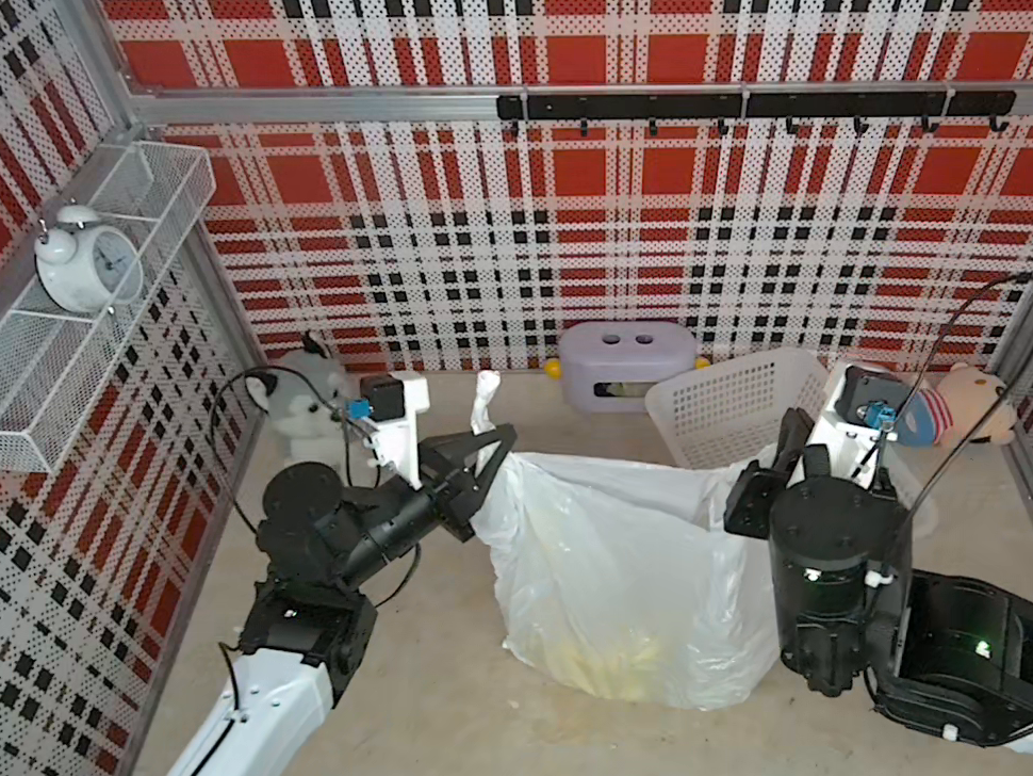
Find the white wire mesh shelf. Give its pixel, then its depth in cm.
(22, 395), 70.0 cm
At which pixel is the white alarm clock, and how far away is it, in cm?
(87, 265), 70.8 cm
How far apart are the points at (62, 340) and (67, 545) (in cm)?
22.6
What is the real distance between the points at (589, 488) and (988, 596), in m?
0.338
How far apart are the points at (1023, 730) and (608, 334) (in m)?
0.842
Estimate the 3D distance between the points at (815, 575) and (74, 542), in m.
0.810
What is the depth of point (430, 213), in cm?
106.0
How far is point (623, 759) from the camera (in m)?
0.871
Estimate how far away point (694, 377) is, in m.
1.107
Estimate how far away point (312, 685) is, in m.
0.540
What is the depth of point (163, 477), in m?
1.007
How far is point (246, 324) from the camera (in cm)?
117.3
